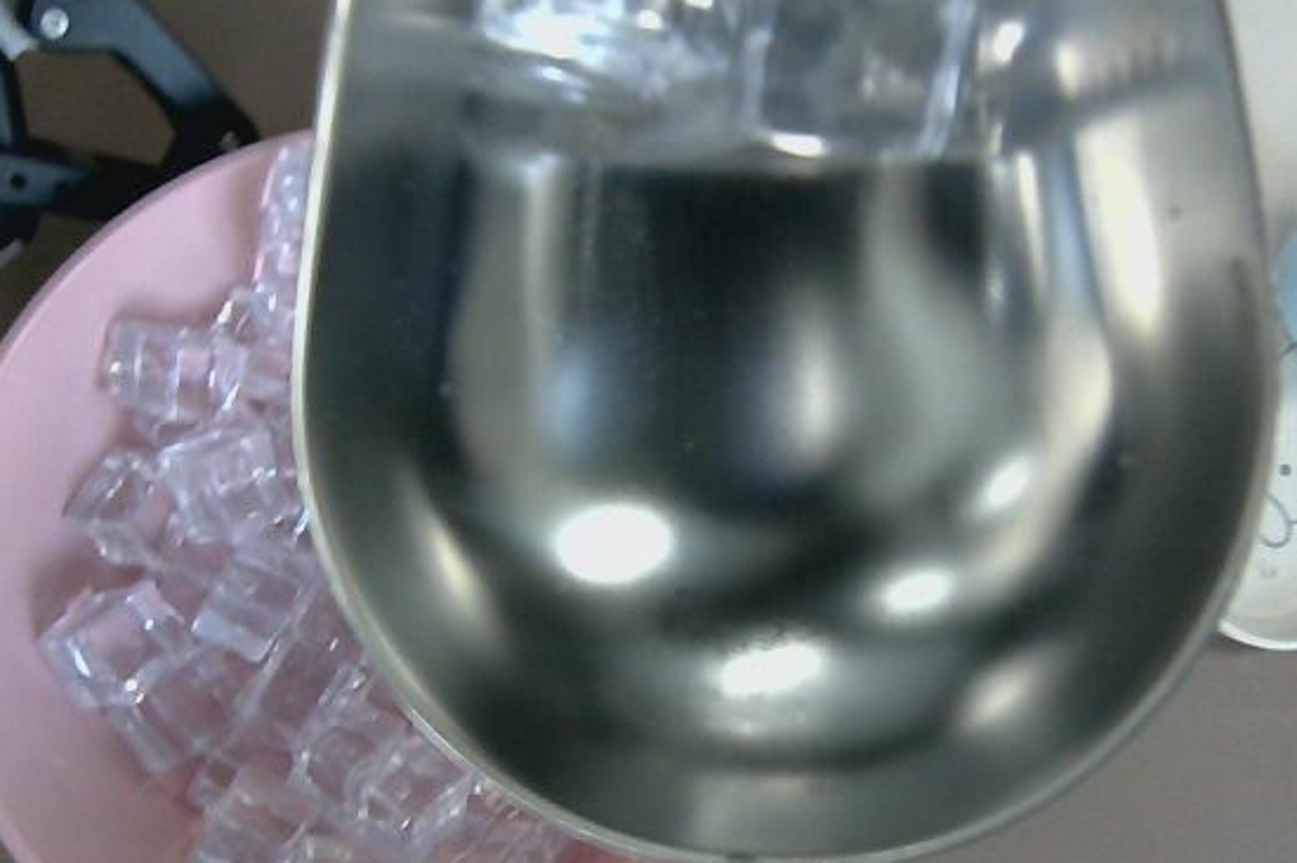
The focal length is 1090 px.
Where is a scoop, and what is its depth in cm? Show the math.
Location: (769, 463)
Opposite edges: (321, 556), (1246, 556)
Apparent size = 1246 - 321 = 925 px
True size: about 9.8 cm
Depth = focal length * true size / apparent size = 1090 * 9.8 / 925 = 11.5 cm
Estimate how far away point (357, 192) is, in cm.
12.0
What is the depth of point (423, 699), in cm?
11.5
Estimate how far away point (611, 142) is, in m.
0.12
